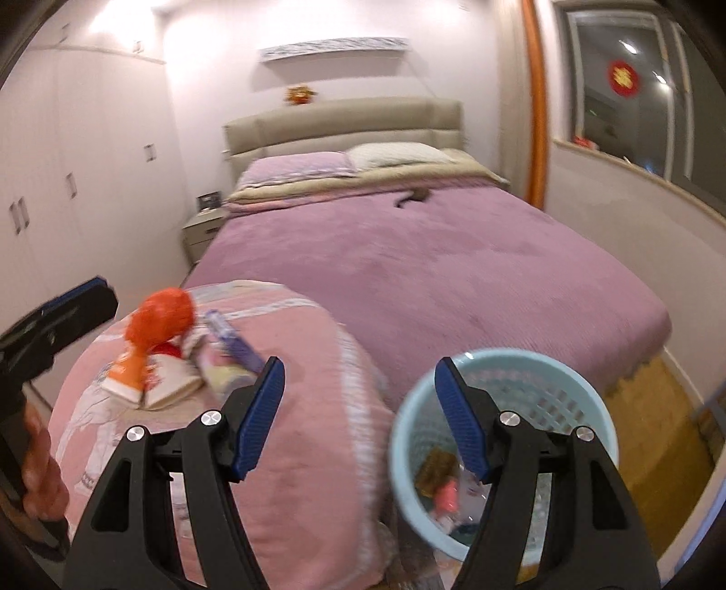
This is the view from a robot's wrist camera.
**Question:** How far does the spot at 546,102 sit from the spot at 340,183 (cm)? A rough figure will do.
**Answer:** Around 175 centimetres.

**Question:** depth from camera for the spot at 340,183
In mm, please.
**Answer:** Its depth is about 1497 millimetres.

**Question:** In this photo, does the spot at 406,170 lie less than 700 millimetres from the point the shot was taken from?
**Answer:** no

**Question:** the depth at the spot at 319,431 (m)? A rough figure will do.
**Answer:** It's about 0.25 metres away.

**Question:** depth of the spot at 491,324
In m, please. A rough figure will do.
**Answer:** Estimated at 0.61 metres.

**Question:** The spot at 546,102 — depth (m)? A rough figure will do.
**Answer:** Its depth is about 1.41 metres.

